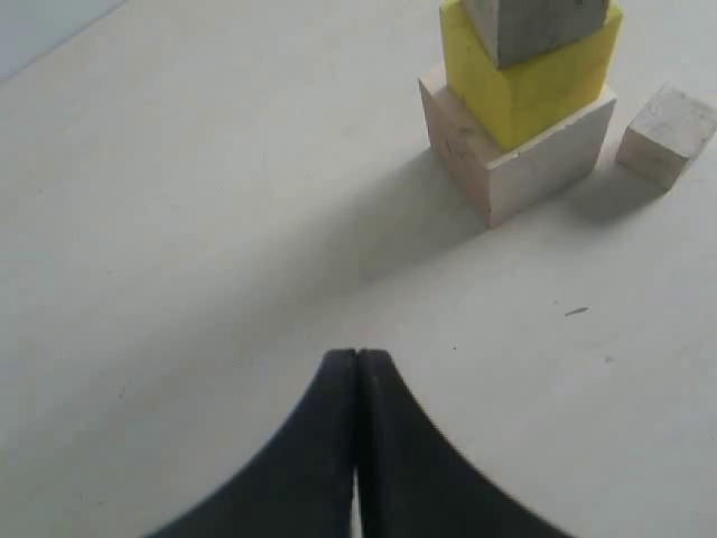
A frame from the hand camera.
Who is nearer to the camera, the surface at column 184, row 470 or the surface at column 341, row 92? Return JSON. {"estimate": "surface at column 184, row 470"}
Depth-wise, the tower located at column 520, row 90 or the surface at column 415, row 409: which comes first? Return JSON. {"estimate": "surface at column 415, row 409"}
Let me know the depth of the surface at column 217, row 342. Use inches. Return JSON. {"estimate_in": 15.2}
